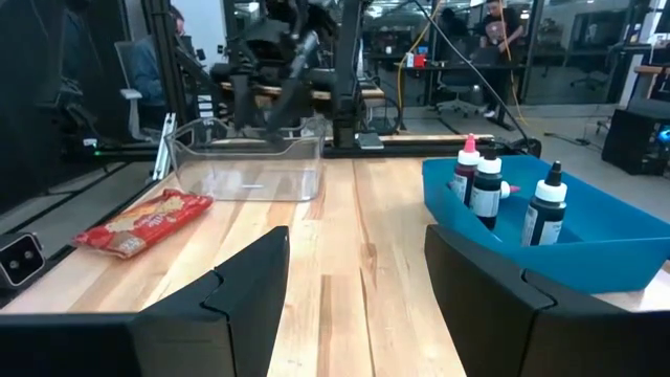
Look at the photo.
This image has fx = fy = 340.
Between the spot at (564, 30) and the spot at (329, 282), the one more in the foreground is the spot at (329, 282).
In camera coordinates, the spot at (51, 236) has a depth of 7.1 feet.
Straight-line distance, the spot at (533, 104) to the spot at (329, 282): 17.4 feet.
The spot at (273, 218) lies at roughly 1.7 feet from the camera.
The distance from the spot at (38, 124) to the spot at (273, 218) is 10.5 feet.
From the viewpoint of this photo, the spot at (38, 124) is 8.8 feet away.
The photo places the spot at (135, 107) at a depth of 8.0 feet.
